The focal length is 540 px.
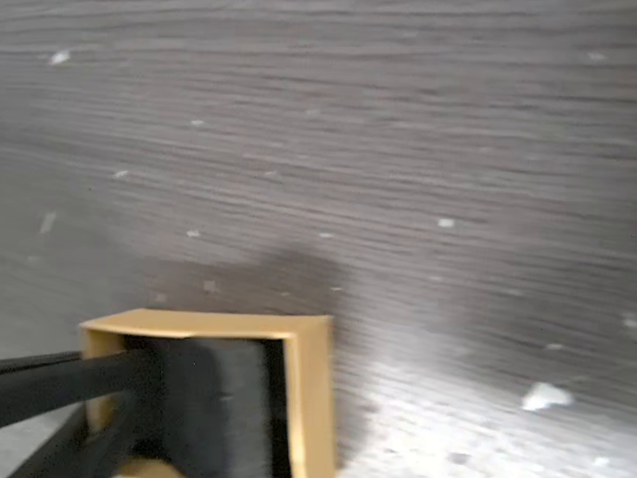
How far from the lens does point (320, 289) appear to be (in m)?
0.163

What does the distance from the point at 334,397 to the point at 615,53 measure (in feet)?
0.375

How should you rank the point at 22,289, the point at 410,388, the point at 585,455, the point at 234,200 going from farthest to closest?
the point at 22,289, the point at 234,200, the point at 410,388, the point at 585,455

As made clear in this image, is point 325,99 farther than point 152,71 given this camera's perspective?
No

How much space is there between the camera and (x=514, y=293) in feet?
0.450

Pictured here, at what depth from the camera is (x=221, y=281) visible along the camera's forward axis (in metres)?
0.180

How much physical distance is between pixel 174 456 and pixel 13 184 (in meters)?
0.131

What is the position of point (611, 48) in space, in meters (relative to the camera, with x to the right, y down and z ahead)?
(0.069, -0.041, 0.124)

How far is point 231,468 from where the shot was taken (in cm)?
13.2

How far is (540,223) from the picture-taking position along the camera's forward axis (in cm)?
13.3

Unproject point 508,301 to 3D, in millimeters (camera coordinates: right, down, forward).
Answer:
(50, 16, 138)

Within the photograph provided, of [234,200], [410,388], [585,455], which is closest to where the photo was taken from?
[585,455]

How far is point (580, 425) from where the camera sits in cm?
13.2

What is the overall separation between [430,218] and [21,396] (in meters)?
0.117

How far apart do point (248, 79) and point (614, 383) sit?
5.13 inches

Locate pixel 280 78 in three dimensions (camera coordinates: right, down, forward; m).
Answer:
(-0.011, -0.044, 0.164)

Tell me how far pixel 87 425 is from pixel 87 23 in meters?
0.130

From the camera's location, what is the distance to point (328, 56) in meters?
0.157

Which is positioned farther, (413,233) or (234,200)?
(234,200)

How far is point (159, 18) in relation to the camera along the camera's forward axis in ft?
0.602

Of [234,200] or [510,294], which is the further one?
[234,200]

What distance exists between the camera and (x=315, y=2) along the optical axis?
0.157 m

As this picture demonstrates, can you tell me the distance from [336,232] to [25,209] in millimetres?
139
